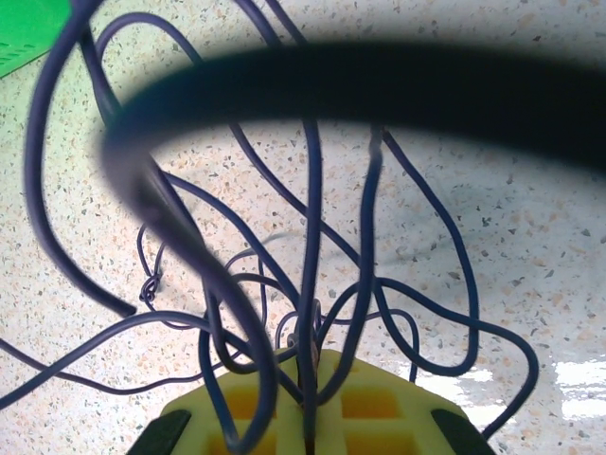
Are my fingertips within 0.13 m of the green basket seen at x=30, y=23?
A: Yes
B: No
B: No
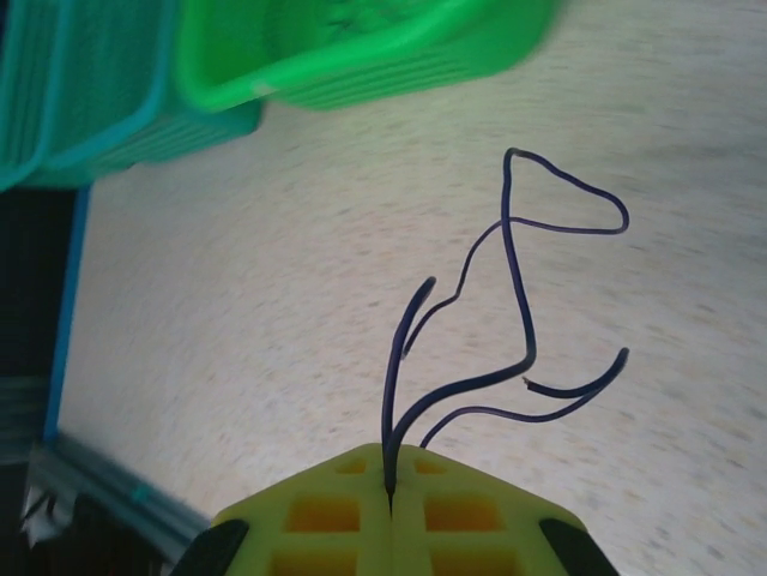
Are my fingertips within 0.3 m of the green basket seen at x=320, y=54?
A: No
B: Yes
B: Yes
